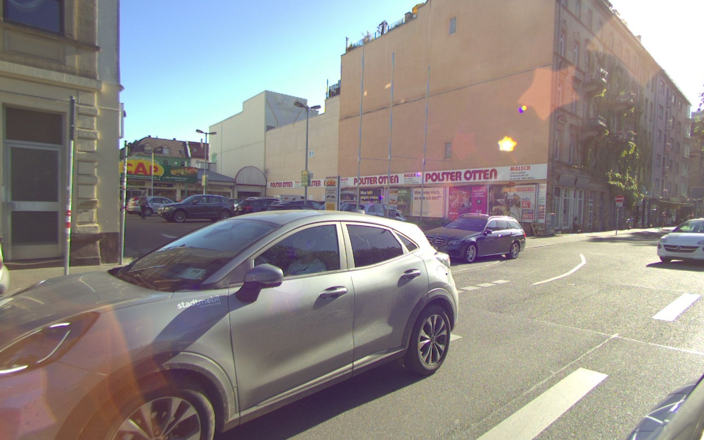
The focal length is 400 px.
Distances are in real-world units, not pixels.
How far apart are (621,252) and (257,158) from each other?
185ft

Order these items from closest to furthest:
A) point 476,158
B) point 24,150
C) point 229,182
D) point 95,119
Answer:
point 24,150
point 95,119
point 476,158
point 229,182

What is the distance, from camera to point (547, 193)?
27207 mm

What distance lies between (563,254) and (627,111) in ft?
99.9

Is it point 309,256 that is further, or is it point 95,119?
point 95,119

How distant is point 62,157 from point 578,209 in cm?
3306

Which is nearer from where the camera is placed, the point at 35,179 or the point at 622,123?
the point at 35,179

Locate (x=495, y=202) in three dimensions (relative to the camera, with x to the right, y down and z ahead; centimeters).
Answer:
(1063, -127, 3011)

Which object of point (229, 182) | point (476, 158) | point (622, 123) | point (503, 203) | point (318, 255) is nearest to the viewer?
point (318, 255)

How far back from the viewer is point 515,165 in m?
29.0

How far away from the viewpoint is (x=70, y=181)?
8.76 meters

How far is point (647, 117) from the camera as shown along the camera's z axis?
144ft

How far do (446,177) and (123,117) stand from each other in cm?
2787

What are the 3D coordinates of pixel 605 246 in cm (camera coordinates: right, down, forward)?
(1165, 117, 1882)

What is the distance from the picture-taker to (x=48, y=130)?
28.1ft

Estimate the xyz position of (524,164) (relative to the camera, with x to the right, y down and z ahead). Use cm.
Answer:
(1206, -379, 2845)

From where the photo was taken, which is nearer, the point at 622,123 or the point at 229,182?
the point at 622,123

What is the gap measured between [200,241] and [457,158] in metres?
31.4

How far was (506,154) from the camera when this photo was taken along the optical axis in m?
29.5

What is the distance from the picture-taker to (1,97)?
25.8 feet

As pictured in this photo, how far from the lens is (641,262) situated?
42.5ft

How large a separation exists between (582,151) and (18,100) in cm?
3348

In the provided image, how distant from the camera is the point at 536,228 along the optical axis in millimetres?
25928
